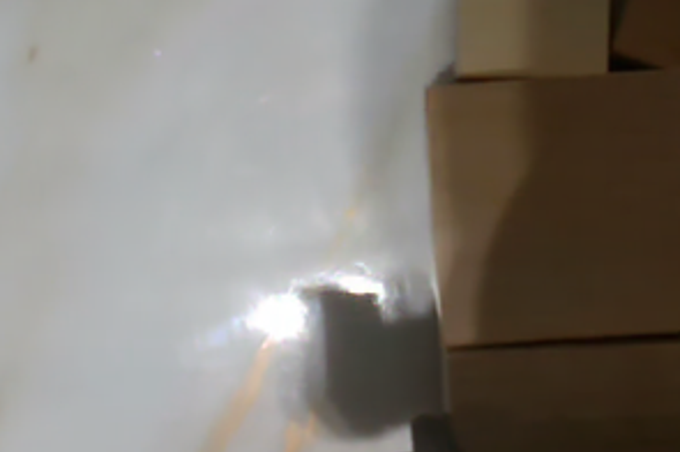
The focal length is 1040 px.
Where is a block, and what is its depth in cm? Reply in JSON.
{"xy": [533, 1], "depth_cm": 20.7}
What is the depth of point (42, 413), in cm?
24.1
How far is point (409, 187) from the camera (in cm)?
23.8
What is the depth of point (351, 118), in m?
0.24
